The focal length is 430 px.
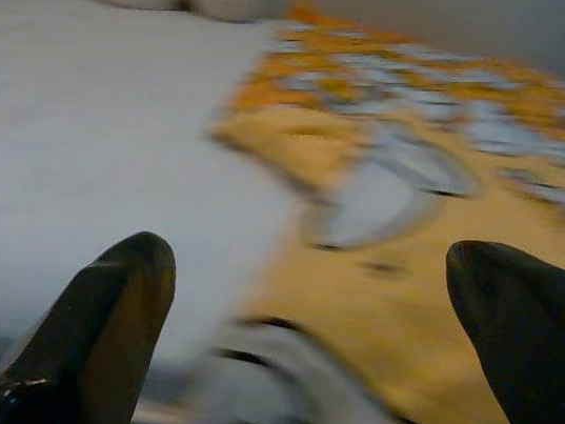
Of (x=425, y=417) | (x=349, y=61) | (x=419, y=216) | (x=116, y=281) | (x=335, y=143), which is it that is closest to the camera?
(x=116, y=281)

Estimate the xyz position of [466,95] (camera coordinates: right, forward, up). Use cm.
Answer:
(36.1, 84.5, 22.9)

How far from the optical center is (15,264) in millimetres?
336

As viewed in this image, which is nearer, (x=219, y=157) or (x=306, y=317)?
(x=306, y=317)

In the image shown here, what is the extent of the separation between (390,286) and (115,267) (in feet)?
0.869

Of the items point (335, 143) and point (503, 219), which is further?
point (335, 143)

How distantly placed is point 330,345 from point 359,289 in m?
0.046

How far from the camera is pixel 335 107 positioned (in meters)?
0.649

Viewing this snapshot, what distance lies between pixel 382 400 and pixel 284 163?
0.788 ft

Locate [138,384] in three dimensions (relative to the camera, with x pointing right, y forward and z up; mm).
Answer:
(-27, 81, -33)

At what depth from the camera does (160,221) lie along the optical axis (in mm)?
384

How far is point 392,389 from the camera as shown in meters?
0.292

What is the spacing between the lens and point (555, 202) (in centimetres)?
46.2

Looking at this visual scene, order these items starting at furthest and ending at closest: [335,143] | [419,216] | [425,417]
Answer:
1. [335,143]
2. [419,216]
3. [425,417]

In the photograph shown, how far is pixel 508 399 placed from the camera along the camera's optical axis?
8.2 cm

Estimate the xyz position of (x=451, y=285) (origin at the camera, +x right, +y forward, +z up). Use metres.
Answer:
(0.042, 0.106, -0.018)

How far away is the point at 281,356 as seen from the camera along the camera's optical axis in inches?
11.46

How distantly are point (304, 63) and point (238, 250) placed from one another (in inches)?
24.18

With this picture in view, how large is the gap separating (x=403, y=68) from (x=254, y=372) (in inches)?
32.86

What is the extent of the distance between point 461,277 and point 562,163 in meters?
0.572

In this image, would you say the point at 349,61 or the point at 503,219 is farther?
the point at 349,61

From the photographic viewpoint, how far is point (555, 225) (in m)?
0.426

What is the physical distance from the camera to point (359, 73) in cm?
86.5
